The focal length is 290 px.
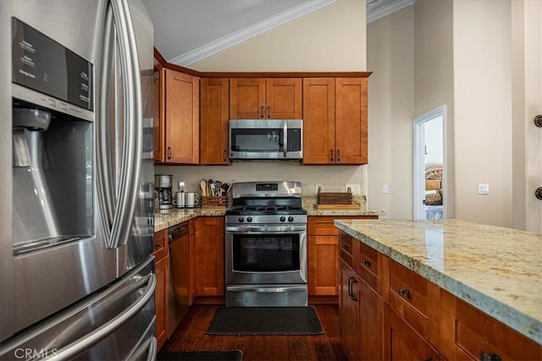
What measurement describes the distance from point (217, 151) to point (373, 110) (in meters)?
2.44

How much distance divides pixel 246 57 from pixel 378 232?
2.79m

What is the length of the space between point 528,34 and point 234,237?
3079mm

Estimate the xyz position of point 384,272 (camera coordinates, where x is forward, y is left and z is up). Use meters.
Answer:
(1.19, -0.47, -0.38)

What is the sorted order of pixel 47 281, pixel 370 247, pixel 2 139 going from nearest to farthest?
1. pixel 2 139
2. pixel 47 281
3. pixel 370 247

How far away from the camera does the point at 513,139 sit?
2.51m

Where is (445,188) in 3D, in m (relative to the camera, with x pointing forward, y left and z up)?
(3.49, -2.13, -0.10)

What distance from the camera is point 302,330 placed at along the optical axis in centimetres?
232

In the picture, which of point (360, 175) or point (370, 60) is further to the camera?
point (370, 60)

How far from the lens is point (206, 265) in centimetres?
283

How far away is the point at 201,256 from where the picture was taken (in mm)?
2828

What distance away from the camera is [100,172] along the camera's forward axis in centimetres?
85

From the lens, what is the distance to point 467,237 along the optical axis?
48.4 inches

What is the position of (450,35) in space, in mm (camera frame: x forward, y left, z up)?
(3365, -2114, 1701)

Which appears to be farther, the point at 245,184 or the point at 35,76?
the point at 245,184

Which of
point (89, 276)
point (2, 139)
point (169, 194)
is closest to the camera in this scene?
point (2, 139)

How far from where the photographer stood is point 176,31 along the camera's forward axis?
3.00 meters

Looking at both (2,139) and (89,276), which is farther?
(89,276)

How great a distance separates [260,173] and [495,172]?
2.73 m

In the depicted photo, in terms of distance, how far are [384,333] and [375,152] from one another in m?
3.35

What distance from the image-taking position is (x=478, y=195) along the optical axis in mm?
3305

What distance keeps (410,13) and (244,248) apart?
4.17 meters

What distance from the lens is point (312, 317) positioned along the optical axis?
8.39ft
